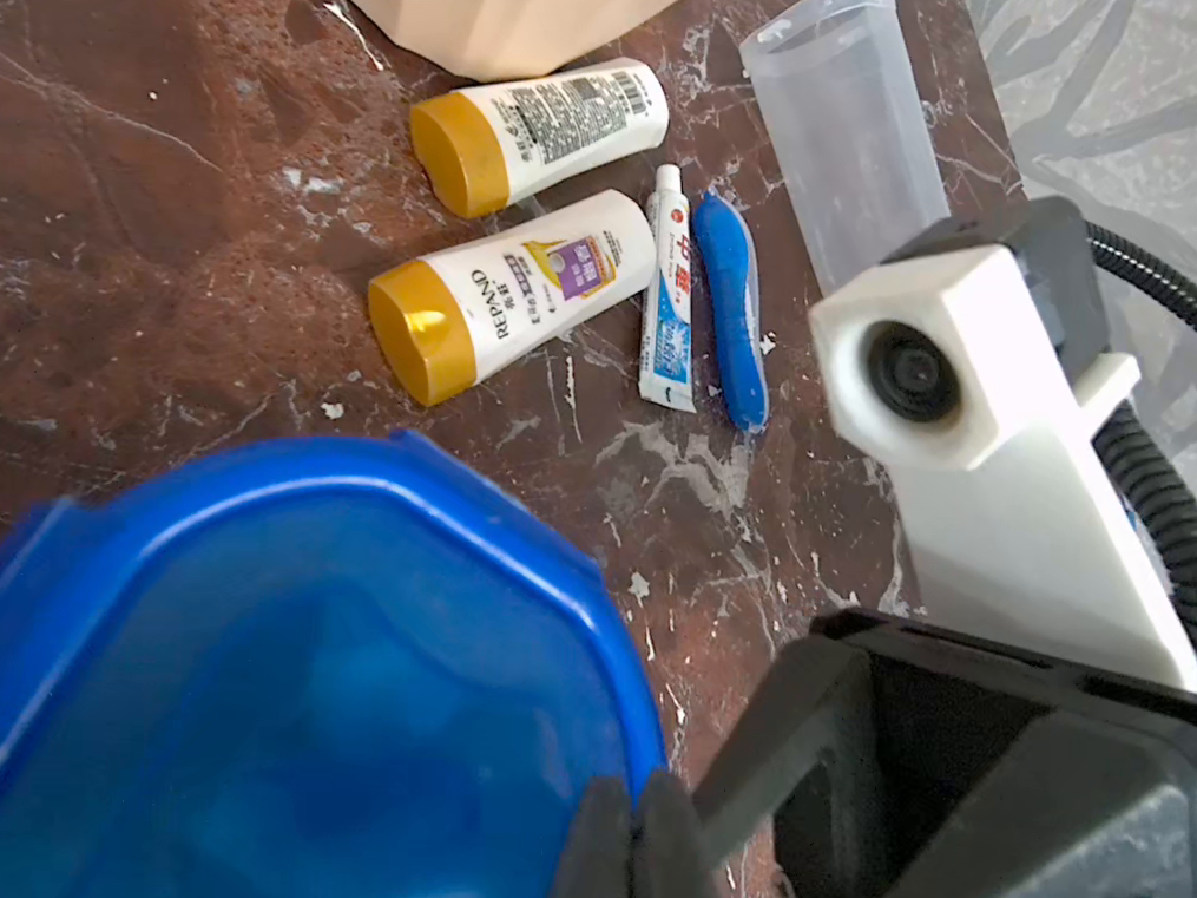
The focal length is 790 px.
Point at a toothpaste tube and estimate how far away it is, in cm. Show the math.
Position in the image: (662, 382)
Edges: (660, 167), (666, 406)
Size in the image = sqrt((666 - 660)**2 + (406 - 167)**2) = 239 px
Physical size ~ 10.5 cm
Depth = focal length * physical size / size in the image = 790 * 10.5 / 239 = 34.7 cm
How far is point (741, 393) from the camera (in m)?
0.355
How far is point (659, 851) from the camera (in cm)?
7.9
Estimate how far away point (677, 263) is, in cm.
34.4
